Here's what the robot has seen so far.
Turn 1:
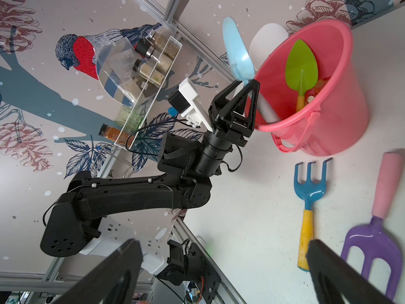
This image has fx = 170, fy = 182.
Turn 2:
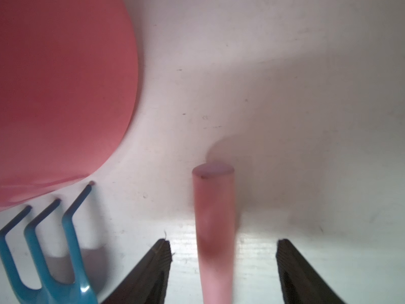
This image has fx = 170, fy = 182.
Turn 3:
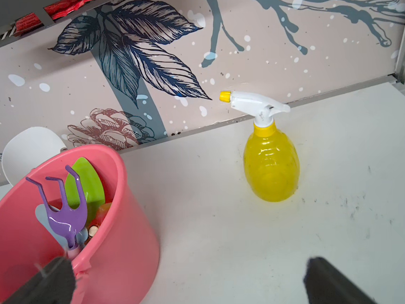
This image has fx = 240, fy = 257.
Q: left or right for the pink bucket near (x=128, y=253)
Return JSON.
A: {"result": "left"}
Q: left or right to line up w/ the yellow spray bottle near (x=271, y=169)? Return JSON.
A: {"result": "right"}
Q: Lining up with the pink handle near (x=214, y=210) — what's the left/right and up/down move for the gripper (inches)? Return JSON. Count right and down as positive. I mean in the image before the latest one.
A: {"right_in": -0.2, "down_in": -0.7}
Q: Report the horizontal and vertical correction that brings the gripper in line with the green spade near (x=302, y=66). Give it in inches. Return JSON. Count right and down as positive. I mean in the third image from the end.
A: {"right_in": 6.7, "down_in": -2.9}
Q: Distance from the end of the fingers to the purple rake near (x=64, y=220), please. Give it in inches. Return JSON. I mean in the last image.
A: {"result_in": 12.8}
